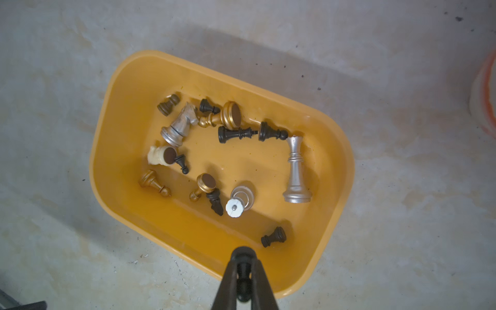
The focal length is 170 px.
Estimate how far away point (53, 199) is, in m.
0.291
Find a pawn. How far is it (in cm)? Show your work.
Pixel: (278, 236)
Edge pixels: (263, 246), (284, 231)
Size in pixels = √((284 − 263)² + (246 − 231)²) = 26 px
Actual size ≈ 3.2 cm
Depth = focal length × actual size / size in pixels = 170 × 3.2 / 26 = 20.9 cm
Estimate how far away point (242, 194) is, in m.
0.206
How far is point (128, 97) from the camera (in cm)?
19.4
